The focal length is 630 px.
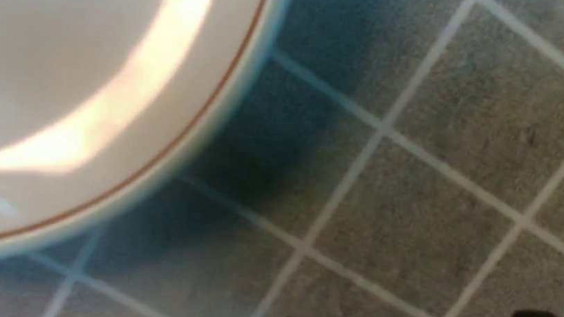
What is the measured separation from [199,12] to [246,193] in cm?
4.7

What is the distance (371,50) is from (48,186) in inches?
3.18

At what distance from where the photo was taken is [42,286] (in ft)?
0.555

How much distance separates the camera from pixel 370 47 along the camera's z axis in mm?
152

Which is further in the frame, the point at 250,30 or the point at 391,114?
the point at 391,114

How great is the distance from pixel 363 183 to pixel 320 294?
3.4 centimetres

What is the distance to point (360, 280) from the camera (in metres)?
0.168

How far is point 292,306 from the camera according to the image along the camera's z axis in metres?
0.171

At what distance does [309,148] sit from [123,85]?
0.046 m

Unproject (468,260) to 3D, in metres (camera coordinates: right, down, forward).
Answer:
(0.051, 0.028, 0.167)

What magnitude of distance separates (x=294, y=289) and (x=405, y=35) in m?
0.073

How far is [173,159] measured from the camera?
140 millimetres

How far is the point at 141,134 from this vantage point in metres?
0.142

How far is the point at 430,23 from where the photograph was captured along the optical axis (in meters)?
0.150

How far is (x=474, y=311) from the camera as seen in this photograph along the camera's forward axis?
171 millimetres

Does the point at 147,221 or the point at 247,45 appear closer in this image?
the point at 247,45

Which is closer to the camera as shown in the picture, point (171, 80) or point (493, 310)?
point (171, 80)

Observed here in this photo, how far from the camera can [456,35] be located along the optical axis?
151 mm

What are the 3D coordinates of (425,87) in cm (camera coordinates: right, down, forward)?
(3.6, -1.8, 15.4)

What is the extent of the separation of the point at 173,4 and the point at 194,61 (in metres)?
0.013

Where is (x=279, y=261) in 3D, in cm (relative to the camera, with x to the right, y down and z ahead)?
(-0.1, 2.8, 16.7)
